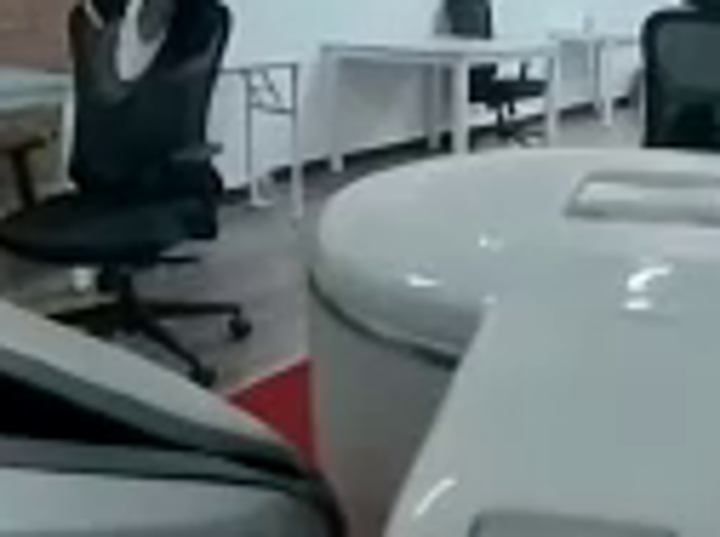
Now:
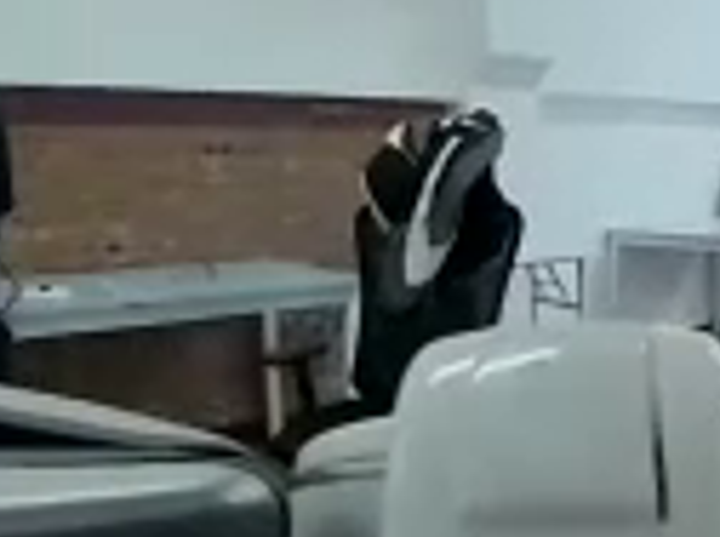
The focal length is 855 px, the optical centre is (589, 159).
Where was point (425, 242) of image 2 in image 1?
[137, 39]
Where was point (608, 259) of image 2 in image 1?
[325, 70]
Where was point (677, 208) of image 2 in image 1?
[395, 24]
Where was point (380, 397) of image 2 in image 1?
[105, 189]
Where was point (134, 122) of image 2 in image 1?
out of view
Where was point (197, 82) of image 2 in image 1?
out of view
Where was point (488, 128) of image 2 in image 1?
out of view
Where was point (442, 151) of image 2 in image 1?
out of view
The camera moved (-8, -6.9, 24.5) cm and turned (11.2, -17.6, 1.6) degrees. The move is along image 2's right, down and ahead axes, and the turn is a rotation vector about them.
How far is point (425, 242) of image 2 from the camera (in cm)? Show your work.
Same point in image 1: (137, 39)
Lens distortion: too large to triangulate
Depth ~ 214.6 cm
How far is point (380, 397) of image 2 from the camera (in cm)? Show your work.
Same point in image 1: (105, 189)
Lens distortion: too large to triangulate
Depth ~ 215.3 cm
